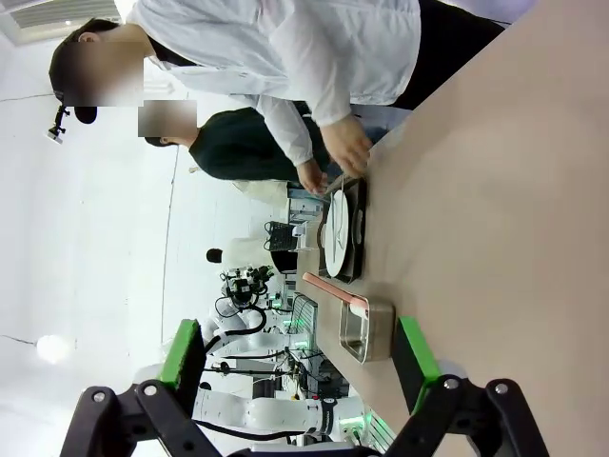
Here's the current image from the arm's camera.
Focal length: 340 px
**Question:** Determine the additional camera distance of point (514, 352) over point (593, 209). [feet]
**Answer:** 0.3

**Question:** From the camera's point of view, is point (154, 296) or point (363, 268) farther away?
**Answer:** point (154, 296)

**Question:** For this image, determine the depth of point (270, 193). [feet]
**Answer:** 11.4

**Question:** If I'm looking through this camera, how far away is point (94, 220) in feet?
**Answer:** 12.1

